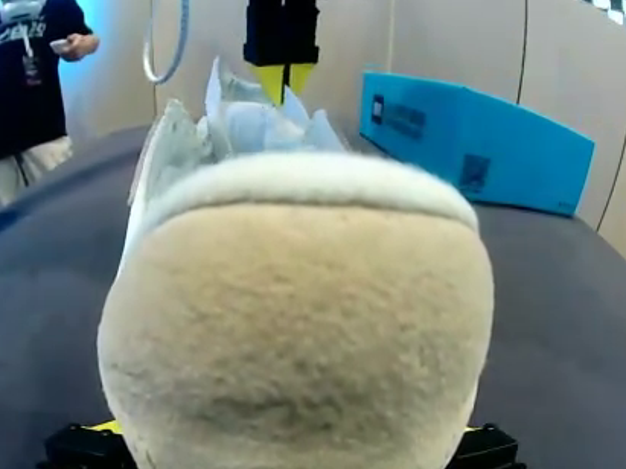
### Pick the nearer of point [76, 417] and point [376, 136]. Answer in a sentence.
I'd say point [76, 417].

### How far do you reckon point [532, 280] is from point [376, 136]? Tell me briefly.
Somewhere around 41.1 centimeters.

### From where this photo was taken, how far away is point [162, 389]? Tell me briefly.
Somewhere near 4.5 centimeters.

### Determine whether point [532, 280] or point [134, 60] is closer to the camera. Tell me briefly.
Looks like point [532, 280].

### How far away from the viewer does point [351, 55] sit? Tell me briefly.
Depth: 152.9 centimeters.

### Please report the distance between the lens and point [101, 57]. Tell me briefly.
Estimated at 145.5 centimeters.

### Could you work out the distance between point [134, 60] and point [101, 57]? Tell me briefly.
Around 24.4 centimeters.

